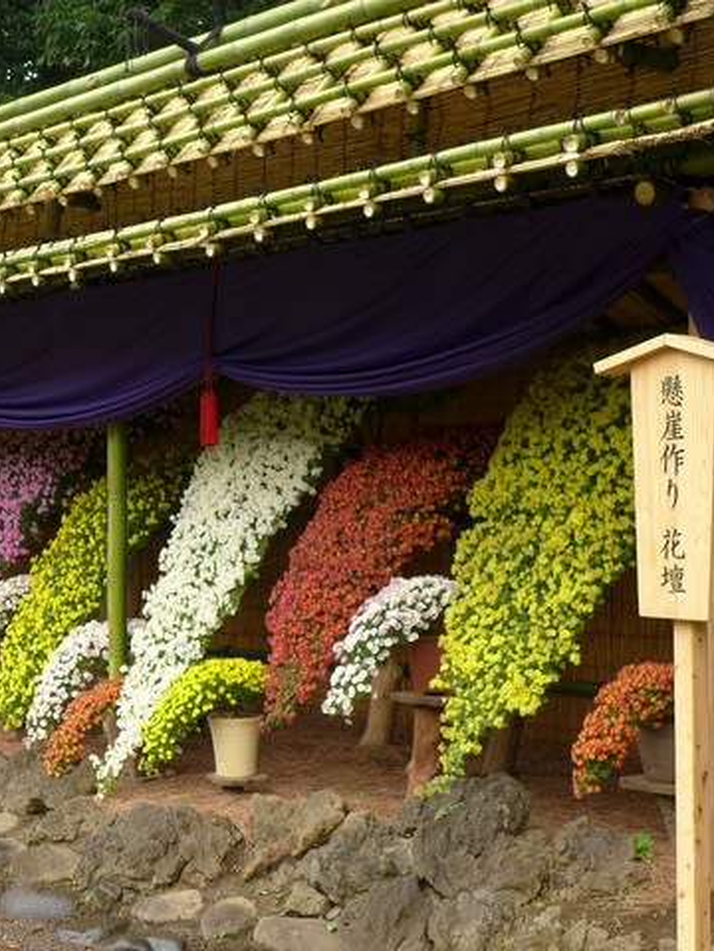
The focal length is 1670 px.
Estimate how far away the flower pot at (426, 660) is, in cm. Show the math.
Endpoints: (423, 634), (423, 693)
Real size ≈ 28.5 cm
Size in the image = 693 - 634 = 59 px
Distance from the camera = focal length * real size / size in the image = 1670 * 28.5 / 59 = 806.7 cm
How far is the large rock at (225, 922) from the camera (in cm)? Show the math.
Endpoints: (198, 920), (258, 919)
Real size ≈ 26.5 cm
Size in the image = sqrt((258 - 198)^2 + (920 - 919)^2) = 60 px
Distance from the camera = focal length * real size / size in the image = 1670 * 26.5 / 60 = 737.6 cm
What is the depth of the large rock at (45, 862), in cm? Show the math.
Endpoints: (10, 863), (79, 866)
Real size ≈ 35.5 cm
Size in the image = sqrt((79 - 10)^2 + (866 - 863)^2) = 69 px
Distance from the camera = focal length * real size / size in the image = 1670 * 35.5 / 69 = 859.2 cm
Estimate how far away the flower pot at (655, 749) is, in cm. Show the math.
Endpoints: (665, 722), (666, 784)
Real size ≈ 26.2 cm
Size in the image = sqrt((666 - 665)^2 + (784 - 722)^2) = 62 px
Distance from the camera = focal length * real size / size in the image = 1670 * 26.2 / 62 = 705.7 cm
